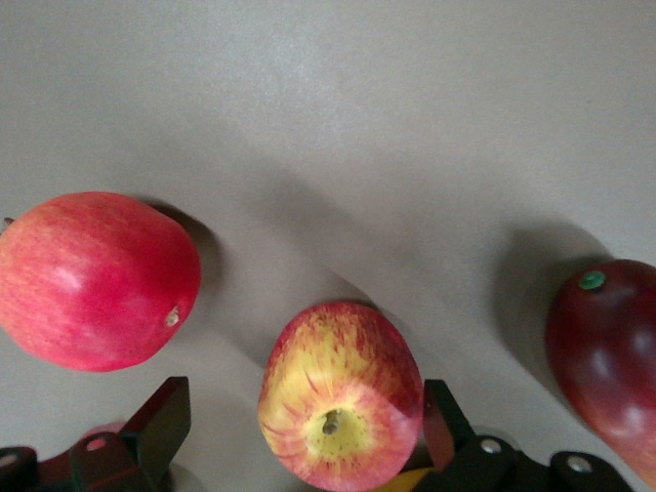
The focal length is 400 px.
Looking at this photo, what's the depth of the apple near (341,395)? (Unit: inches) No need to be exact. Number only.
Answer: 6
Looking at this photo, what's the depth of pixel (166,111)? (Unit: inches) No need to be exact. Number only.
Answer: 8
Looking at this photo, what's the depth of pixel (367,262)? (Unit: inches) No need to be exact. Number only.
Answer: 8
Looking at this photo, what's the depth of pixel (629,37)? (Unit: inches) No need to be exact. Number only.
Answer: 7
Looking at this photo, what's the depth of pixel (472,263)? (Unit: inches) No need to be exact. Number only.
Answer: 8
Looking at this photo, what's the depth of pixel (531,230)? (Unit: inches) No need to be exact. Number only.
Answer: 7
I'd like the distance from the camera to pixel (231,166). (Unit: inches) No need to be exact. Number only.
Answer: 8
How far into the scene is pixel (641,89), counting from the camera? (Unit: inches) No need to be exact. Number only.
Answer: 7
